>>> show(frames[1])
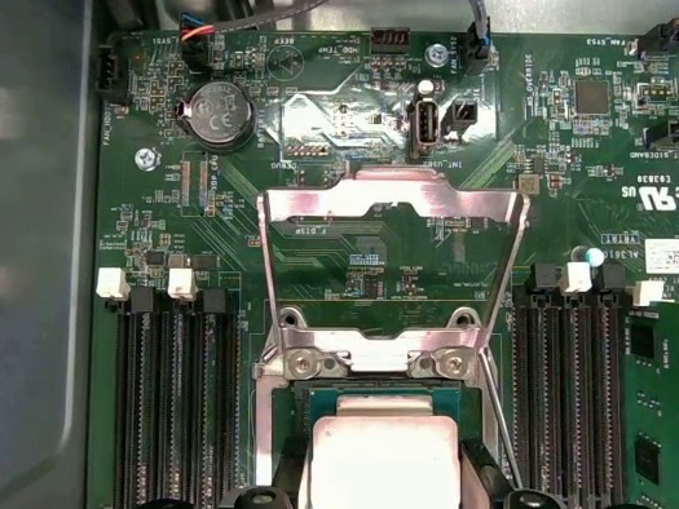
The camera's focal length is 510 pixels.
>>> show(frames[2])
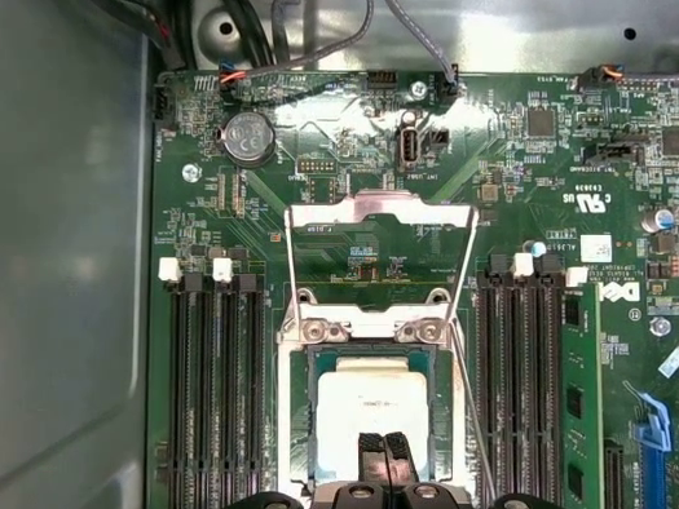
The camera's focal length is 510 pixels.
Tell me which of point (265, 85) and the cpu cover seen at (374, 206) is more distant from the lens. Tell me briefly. Point (265, 85) is further.
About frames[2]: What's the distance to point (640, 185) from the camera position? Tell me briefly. The depth is 213 mm.
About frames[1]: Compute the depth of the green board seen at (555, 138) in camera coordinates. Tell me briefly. About 167 mm from the camera.
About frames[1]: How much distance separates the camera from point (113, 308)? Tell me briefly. About 150 mm.
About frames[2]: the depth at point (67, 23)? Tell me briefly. Looks like 151 mm.
